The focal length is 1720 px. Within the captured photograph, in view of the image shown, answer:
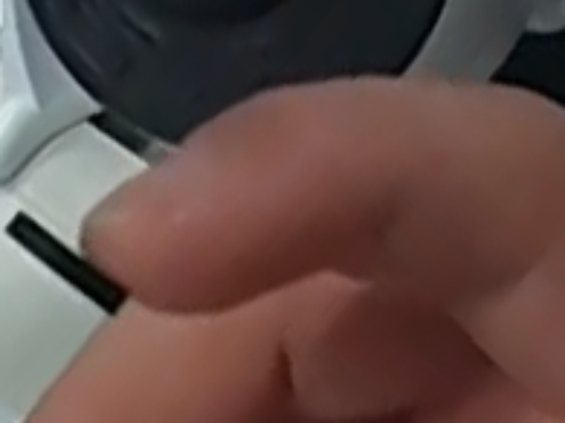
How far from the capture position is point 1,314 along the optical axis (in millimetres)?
386

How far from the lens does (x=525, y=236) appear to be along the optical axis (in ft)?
0.442

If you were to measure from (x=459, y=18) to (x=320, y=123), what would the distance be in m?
0.208

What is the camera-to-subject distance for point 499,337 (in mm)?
144

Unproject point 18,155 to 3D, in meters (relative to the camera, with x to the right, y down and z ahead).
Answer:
(-0.062, -0.013, 0.405)

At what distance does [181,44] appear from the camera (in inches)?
13.75

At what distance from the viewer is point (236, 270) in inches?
4.87

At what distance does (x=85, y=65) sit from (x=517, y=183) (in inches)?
9.41

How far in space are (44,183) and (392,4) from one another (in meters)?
0.110

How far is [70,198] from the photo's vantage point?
1.317ft

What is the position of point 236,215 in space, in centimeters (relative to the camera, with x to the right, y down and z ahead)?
(-0.3, 0.0, 12.3)

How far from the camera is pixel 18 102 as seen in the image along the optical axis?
1.356 feet

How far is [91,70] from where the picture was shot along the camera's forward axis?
363 mm

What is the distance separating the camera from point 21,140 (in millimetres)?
406

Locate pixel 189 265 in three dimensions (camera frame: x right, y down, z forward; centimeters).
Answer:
(-0.7, 0.4, 12.3)
